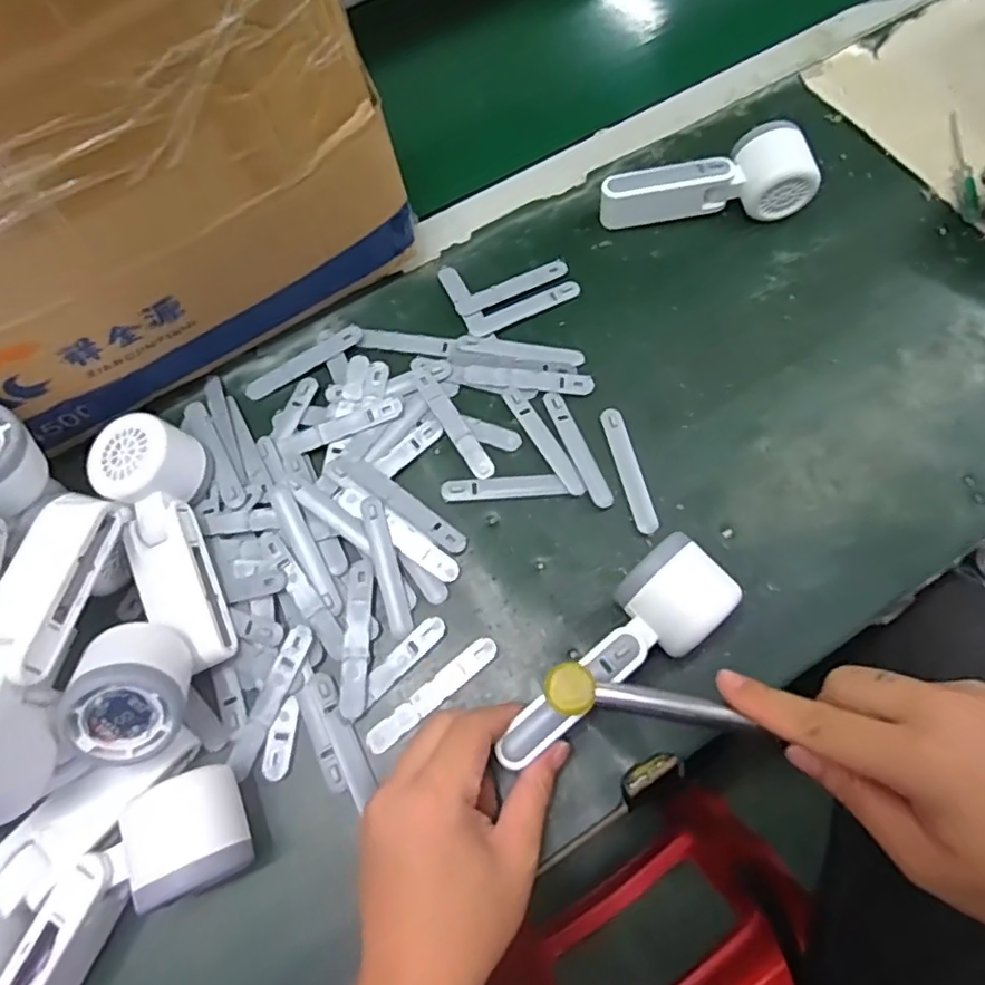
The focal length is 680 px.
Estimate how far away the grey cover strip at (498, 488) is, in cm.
47.1
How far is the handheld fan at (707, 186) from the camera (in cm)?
53.7
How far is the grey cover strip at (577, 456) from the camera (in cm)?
48.1
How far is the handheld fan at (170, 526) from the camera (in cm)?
43.2
